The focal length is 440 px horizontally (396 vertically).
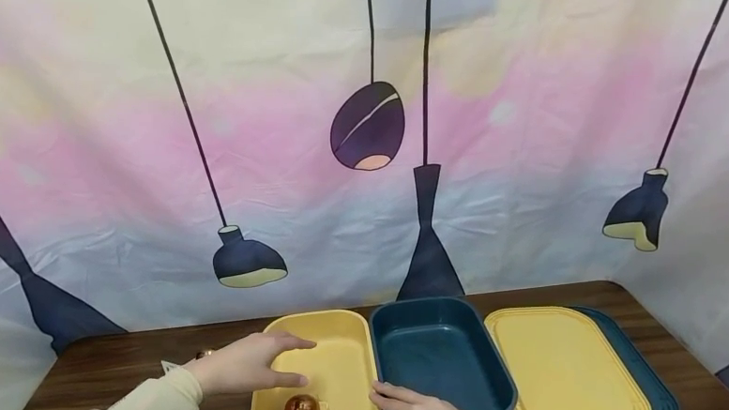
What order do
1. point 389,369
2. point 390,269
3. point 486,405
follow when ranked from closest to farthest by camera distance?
1. point 486,405
2. point 389,369
3. point 390,269

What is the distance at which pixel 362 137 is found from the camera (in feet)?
1.96

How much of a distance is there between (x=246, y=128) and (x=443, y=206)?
31.4 cm

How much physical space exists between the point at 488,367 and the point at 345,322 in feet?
0.73

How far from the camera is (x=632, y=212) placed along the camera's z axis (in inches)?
27.31

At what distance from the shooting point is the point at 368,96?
0.56 meters

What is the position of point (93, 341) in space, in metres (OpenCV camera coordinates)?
(-0.500, 0.277, 0.759)

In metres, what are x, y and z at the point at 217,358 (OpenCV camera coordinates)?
(-0.155, 0.179, 0.440)

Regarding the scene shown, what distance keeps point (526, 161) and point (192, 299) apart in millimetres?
576

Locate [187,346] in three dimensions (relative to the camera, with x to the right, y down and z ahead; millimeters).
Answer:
(-327, 288, 769)

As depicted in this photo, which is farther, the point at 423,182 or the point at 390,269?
the point at 390,269

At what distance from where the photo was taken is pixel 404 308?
2.305 feet

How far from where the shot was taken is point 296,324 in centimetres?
66.9

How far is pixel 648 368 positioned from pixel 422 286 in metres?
0.34

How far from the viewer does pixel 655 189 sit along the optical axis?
0.65 metres

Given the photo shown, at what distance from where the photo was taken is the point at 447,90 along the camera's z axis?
1.931ft

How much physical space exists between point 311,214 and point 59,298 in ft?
1.43

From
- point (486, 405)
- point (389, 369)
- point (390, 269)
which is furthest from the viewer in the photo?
point (390, 269)

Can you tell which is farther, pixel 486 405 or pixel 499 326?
pixel 499 326

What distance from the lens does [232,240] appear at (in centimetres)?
64.6

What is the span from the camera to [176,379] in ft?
1.33

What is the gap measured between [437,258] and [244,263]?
31.5cm
